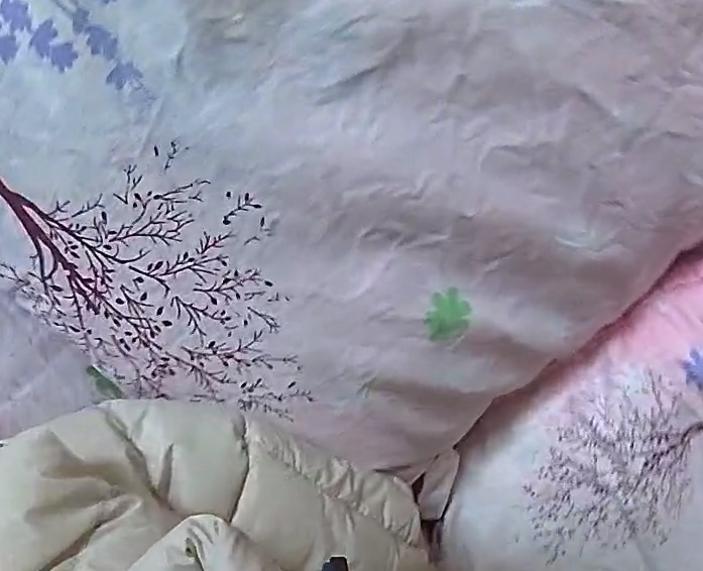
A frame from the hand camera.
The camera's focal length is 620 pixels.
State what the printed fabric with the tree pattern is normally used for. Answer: Covering a bed
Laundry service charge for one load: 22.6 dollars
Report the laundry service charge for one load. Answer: 22.6 dollars
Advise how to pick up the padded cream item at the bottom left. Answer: Grip a thick fold gently
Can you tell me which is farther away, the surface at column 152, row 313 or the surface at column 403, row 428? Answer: the surface at column 403, row 428
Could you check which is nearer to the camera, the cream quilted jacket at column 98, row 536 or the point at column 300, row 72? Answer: the cream quilted jacket
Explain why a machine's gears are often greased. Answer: Grease reduces friction and wear between the gear teeth.
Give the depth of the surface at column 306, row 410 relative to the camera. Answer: 23.8 centimetres
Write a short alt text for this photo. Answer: A puffy, padded item lies against pale bedding printed with trees and leaves.
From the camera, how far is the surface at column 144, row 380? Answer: 21.7 centimetres
